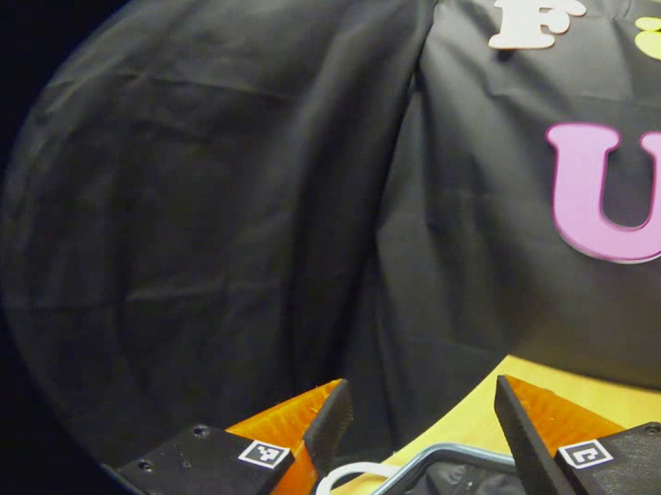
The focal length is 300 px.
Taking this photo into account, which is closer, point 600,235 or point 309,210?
point 600,235

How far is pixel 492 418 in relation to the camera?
0.365 m

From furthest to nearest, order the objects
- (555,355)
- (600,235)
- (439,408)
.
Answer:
(439,408) → (555,355) → (600,235)

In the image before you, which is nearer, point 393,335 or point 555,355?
point 555,355

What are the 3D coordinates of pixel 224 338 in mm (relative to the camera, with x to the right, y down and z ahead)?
(-232, 203, 561)

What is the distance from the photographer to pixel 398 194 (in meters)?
0.711

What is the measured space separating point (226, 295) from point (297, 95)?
0.470 metres

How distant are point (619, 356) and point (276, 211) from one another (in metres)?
0.797

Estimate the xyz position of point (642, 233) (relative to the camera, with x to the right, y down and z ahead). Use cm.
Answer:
(54.0, -3.7, 30.0)

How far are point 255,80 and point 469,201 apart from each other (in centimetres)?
56.0

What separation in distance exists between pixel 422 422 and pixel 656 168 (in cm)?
96.5

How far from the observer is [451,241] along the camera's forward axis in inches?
25.70

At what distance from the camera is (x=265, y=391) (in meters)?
0.608

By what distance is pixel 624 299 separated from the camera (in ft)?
1.109

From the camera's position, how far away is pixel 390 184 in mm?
719

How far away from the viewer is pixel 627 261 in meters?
0.331

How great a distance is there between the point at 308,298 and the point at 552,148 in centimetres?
64.3

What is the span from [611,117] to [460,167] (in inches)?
14.92

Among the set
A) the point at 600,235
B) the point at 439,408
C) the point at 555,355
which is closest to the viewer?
the point at 600,235

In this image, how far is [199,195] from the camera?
49.9 cm

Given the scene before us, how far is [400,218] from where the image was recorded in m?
0.711

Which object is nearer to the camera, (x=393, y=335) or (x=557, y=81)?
(x=557, y=81)

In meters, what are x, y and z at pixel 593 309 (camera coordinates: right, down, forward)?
(0.506, 0.144, 0.395)
